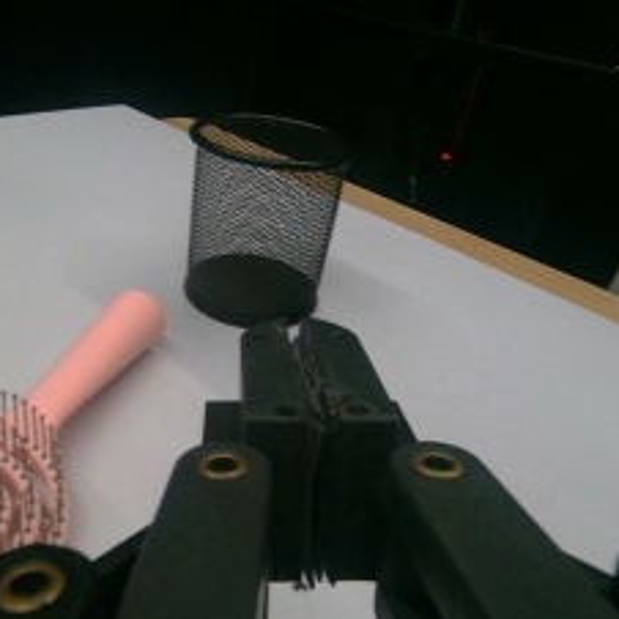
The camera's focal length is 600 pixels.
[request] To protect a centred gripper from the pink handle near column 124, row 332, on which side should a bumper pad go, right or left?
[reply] left
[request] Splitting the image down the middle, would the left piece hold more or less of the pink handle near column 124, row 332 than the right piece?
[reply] more
